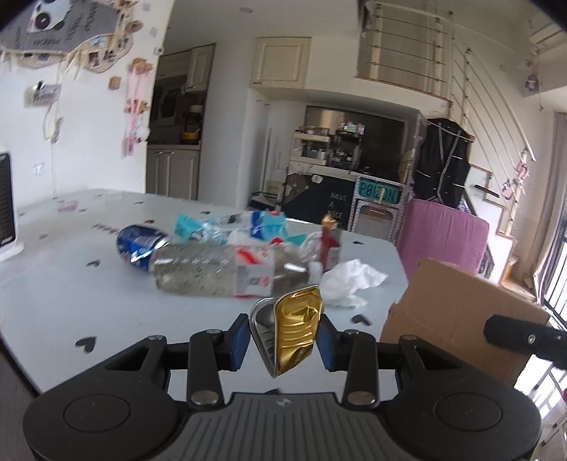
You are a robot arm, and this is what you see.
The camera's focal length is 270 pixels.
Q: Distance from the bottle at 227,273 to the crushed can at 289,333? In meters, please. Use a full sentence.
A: A straight line from the crushed can at 289,333 to the bottle at 227,273 would be 0.22 m long.
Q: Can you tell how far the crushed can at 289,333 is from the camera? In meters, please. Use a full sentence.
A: Relative to the camera, the crushed can at 289,333 sits at a depth of 0.13 m.
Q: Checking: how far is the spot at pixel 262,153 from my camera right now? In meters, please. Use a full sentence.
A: The spot at pixel 262,153 lies at roughly 2.57 m from the camera.
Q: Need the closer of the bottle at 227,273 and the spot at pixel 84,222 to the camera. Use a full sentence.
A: Comparing the bottle at 227,273 and the spot at pixel 84,222, the smaller distance from the camera belongs to the bottle at 227,273.
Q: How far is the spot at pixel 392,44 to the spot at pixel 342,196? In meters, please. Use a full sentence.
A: The straight-line distance between the spot at pixel 392,44 and the spot at pixel 342,196 is 1.47 m.
